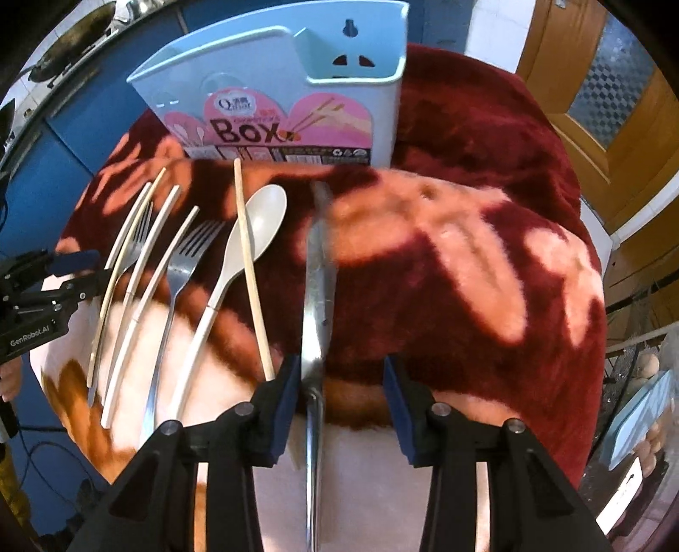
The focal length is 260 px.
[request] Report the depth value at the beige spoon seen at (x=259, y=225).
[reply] 13.9 cm.
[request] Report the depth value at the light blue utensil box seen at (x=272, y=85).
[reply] 10.4 cm.
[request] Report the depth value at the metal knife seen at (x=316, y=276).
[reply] 12.8 cm.
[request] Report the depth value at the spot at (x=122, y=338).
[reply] 13.4 cm.
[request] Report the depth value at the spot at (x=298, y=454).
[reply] 10.8 cm.
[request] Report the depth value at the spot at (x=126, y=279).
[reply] 14.8 cm.
